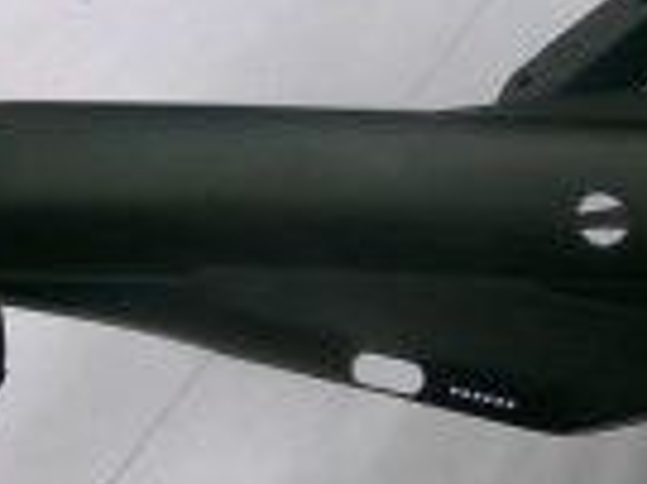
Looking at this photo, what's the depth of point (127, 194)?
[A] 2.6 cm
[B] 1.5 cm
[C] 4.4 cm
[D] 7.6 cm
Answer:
D
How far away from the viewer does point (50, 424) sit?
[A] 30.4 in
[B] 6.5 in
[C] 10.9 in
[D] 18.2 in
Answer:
C
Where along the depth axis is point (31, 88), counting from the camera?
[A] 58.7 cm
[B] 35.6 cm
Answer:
B
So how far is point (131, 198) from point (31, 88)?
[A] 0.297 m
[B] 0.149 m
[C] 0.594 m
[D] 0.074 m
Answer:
A
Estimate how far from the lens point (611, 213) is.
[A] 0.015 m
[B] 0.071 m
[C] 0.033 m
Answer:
B
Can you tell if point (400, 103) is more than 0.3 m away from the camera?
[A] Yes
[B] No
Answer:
A
